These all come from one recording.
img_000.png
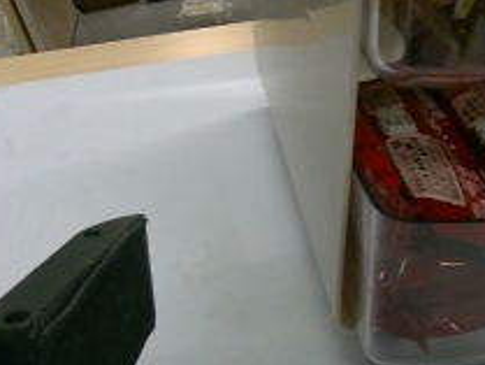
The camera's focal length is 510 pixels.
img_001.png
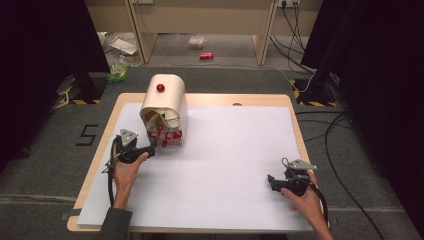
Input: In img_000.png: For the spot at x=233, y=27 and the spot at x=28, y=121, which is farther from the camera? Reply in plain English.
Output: I think the spot at x=233, y=27.
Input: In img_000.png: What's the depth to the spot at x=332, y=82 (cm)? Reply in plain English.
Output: 10.3cm or so.
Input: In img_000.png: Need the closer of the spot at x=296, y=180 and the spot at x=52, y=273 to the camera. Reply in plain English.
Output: Should be the spot at x=52, y=273.
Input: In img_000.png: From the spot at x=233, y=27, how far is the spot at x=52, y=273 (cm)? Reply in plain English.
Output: About 34.0cm apart.
